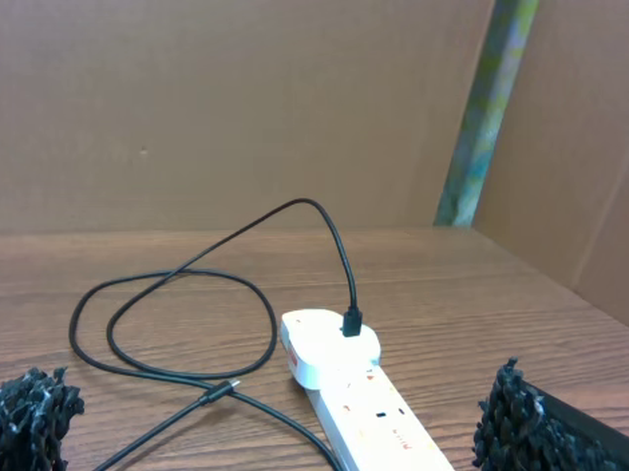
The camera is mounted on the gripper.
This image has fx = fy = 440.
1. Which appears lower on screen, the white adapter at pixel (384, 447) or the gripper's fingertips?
The white adapter at pixel (384, 447) is lower in the image.
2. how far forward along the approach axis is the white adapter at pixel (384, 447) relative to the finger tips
Close to 12.7 cm.
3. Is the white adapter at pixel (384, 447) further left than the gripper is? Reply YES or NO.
NO.
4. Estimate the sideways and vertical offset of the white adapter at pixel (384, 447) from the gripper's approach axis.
Move the gripper 6.8 cm to the right and 16.8 cm down.
